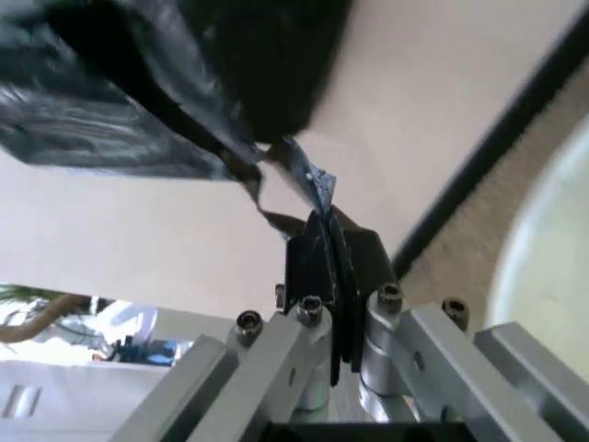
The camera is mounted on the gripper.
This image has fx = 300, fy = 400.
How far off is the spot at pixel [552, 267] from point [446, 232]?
about 15.3 in
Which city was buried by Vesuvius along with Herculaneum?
Pompeii was buried along with Herculaneum in AD 79.
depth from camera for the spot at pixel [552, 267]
about 7.8 in
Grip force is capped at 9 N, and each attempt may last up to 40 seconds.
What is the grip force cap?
The grip force is capped at 9 N.
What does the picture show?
It shows a gripper holding a strip of shiny black plastic in front of a pale surface.
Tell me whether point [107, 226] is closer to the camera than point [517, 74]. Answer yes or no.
no
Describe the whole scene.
A gripper with silver arms and dark fingertips pinches a thin strip of crinkled black plastic, which joins a larger sheet or bag at the upper left. Behind it is a plain pale surface, with a dark bar and part of a pale rounded object on the right. A bright, cluttered area shows at the lower left.
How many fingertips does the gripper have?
The gripper has two fingertips.
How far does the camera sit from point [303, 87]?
about 13.7 in
